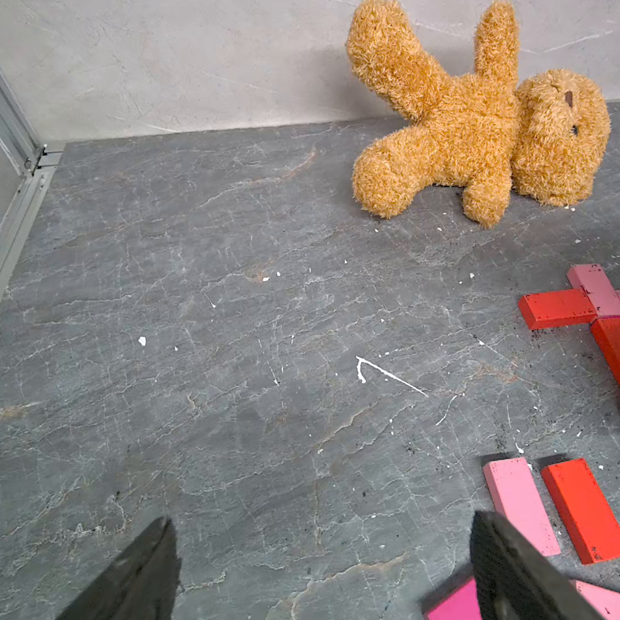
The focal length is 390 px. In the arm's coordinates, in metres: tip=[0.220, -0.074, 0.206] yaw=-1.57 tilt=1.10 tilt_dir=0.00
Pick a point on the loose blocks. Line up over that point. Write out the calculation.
Loose blocks: at (588, 512)
Going straight down, the gripper lands at: (325, 595)
Offset right in the image ≈ 0.182 m
Offset up in the image ≈ 0.044 m
Image right, in the arm's axes = (cos(yaw), sin(yaw)) = (cos(-1.57), sin(-1.57)) = (0.001, -1.000)
Image up, in the arm's axes = (-sin(yaw), cos(yaw)) = (1.000, 0.001)
Move = offset right · image right + offset up · image up = 0.182 · (0.001, -1.000) + 0.044 · (1.000, 0.001) = (0.044, -0.182) m
New position = tip + move = (0.220, -0.074) + (0.044, -0.182) = (0.264, -0.256) m
Length of the move = √(0.044² + (-0.182)²) = 0.187 m
Lined up before moving (within 0.02 m)? 0.187 ≥ 0.02, so no
